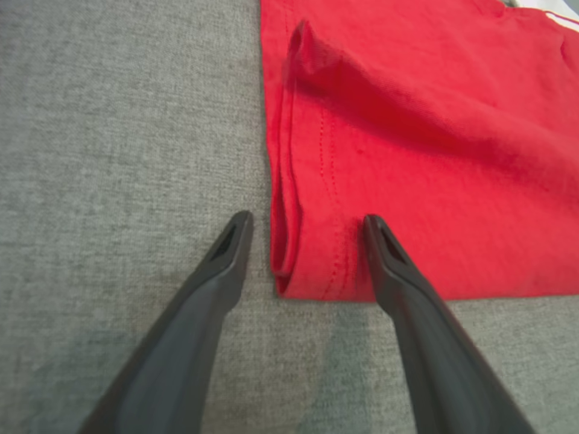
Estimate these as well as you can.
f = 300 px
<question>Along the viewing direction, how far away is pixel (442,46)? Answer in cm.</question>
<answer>About 15.5 cm.</answer>
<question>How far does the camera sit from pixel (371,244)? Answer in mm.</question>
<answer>Close to 88 mm.</answer>
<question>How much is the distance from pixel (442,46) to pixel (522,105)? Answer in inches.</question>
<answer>Straight line: 2.4 in.</answer>
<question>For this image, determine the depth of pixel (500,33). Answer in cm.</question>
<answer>Roughly 18.1 cm.</answer>
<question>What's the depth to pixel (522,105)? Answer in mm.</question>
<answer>162 mm, roughly.</answer>
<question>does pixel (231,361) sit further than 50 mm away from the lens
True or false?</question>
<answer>True</answer>
